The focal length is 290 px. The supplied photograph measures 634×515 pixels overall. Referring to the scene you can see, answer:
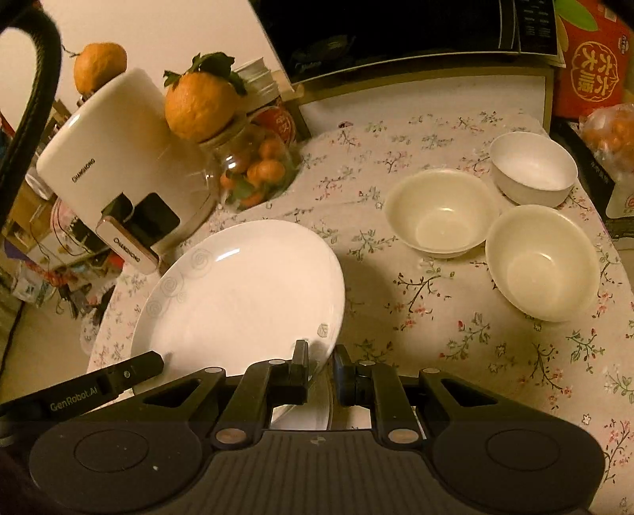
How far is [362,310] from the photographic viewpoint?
0.276m

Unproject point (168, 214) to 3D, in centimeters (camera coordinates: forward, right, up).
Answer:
(40.5, -23.4, 9.9)

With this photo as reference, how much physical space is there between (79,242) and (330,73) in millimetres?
1099

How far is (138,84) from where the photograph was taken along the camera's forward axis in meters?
0.307

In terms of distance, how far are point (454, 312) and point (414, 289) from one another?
0.045 m

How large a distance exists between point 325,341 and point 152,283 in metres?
0.389

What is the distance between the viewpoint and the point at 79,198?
0.324 m

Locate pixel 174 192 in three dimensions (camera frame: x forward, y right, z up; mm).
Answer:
(393, -219, 131)

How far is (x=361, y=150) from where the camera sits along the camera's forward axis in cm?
41.9

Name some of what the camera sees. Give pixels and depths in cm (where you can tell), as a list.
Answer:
- plate [242,293]: 20.2 cm
- red box [594,60]

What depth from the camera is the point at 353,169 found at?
15.74 inches

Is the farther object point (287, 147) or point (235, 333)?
point (287, 147)

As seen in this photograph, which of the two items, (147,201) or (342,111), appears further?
(342,111)

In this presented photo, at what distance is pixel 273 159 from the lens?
39.7 centimetres

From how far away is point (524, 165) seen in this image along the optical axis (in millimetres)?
286

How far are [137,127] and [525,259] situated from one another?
0.506 metres

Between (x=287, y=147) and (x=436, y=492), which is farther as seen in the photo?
(x=287, y=147)

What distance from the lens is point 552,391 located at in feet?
0.559
